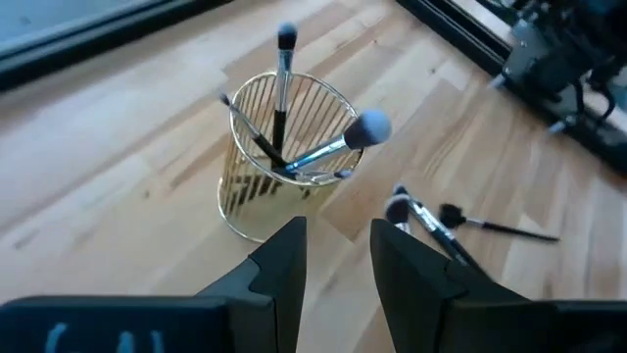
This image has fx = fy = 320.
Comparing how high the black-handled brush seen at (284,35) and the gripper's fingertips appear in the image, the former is higher.
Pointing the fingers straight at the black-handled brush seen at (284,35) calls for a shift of 1.1 in left and 2.8 in up.
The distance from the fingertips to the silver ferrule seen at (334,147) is 3.1 in.
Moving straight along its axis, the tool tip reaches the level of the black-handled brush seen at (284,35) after 4.1 in.
